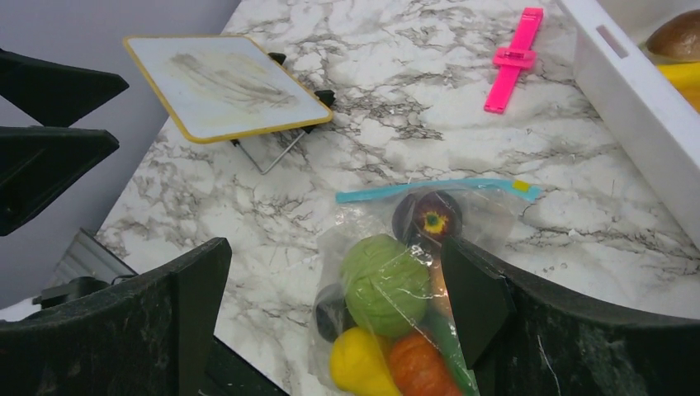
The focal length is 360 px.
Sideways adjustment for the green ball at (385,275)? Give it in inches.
right 1.5
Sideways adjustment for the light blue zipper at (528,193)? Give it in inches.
right 8.3
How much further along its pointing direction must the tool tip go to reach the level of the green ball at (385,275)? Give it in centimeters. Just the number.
7.7
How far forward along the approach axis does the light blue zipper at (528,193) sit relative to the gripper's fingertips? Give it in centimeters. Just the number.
18.5
